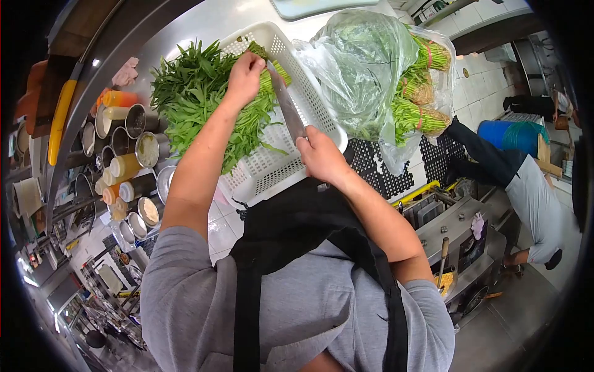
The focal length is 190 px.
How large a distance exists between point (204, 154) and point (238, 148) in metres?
0.159

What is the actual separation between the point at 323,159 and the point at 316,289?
0.228 meters

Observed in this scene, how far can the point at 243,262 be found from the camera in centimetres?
21.9

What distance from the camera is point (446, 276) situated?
722 millimetres

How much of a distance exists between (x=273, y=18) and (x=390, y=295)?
772 mm

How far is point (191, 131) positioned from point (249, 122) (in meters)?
0.157

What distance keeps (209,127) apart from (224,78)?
5.89 inches

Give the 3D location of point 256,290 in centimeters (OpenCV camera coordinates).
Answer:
(-4.4, 11.5, 17.9)

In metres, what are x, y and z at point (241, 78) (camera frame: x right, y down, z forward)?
(-0.117, -0.221, 0.347)

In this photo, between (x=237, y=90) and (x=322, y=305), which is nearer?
(x=322, y=305)

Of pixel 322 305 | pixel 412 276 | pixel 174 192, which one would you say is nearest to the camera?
pixel 322 305

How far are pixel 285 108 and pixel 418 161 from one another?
150.4 cm

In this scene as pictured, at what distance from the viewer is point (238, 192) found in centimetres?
49.9

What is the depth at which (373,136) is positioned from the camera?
433 millimetres

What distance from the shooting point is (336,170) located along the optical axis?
347 millimetres

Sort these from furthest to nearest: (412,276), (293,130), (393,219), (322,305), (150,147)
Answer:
(150,147) → (293,130) → (393,219) → (412,276) → (322,305)

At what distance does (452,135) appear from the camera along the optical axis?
1.377 metres

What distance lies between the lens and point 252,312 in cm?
15.5

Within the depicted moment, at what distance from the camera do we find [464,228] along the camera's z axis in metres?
0.765

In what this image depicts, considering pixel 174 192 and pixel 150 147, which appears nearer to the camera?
pixel 174 192

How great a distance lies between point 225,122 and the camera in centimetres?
36.7

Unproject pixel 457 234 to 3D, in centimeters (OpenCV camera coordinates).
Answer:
(91.7, 29.4, 77.1)
